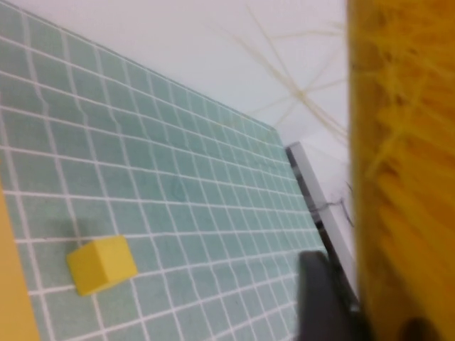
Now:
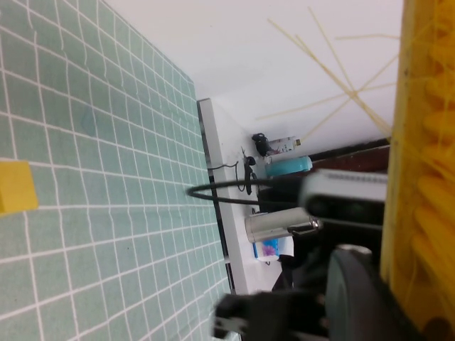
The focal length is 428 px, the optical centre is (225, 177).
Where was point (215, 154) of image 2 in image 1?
[316, 194]
